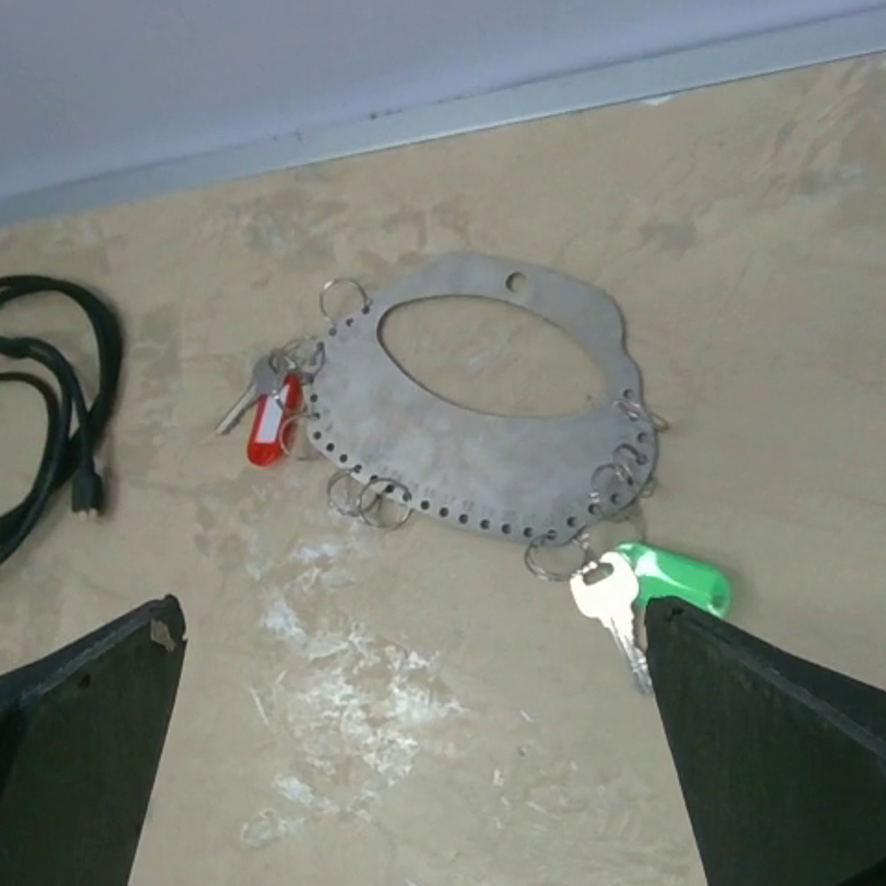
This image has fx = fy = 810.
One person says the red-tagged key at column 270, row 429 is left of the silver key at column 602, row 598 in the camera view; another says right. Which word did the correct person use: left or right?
left
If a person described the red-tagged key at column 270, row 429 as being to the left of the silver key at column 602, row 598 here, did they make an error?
no
